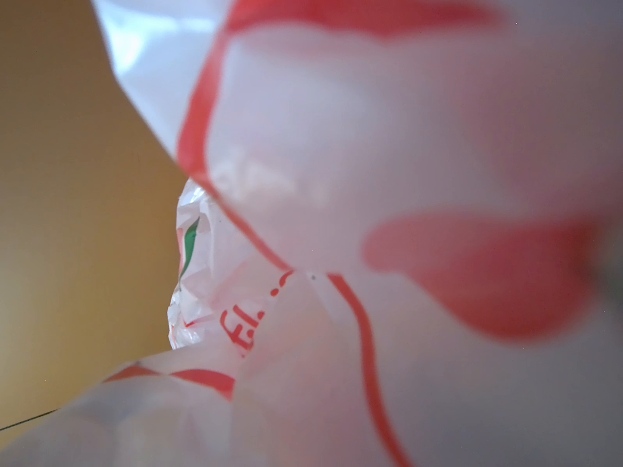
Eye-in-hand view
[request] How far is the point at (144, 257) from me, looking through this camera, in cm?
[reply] Roughly 38.8 centimeters.
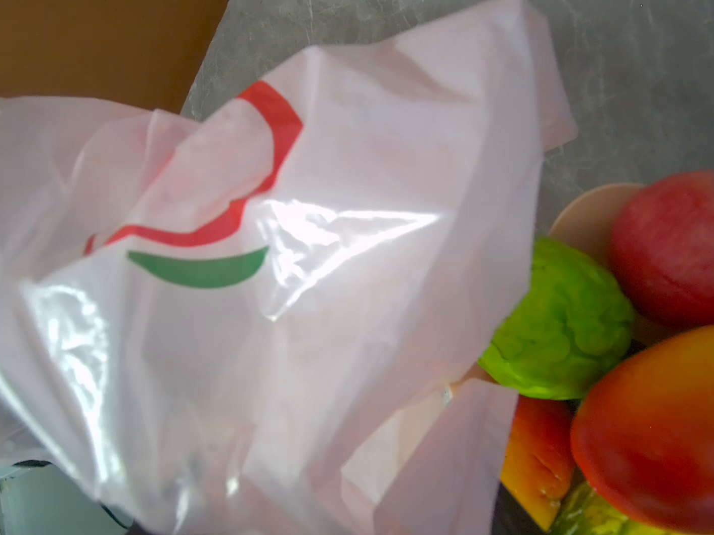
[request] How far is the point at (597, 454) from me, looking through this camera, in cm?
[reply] Roughly 11.9 centimeters.
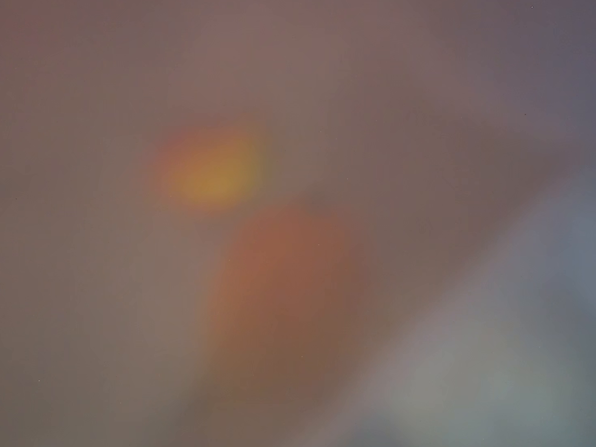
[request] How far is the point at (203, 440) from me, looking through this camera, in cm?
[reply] Roughly 6.1 centimeters.
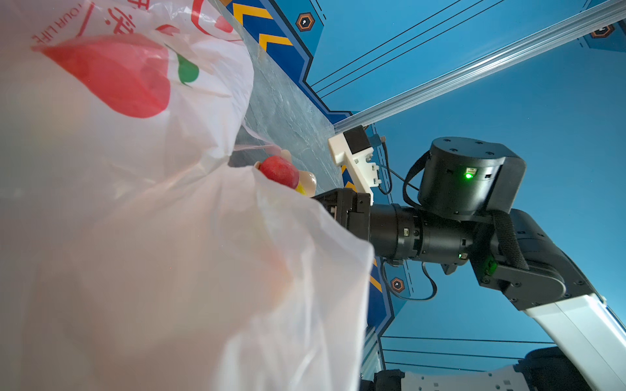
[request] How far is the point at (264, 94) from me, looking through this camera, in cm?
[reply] Roughly 50.2 centimeters.
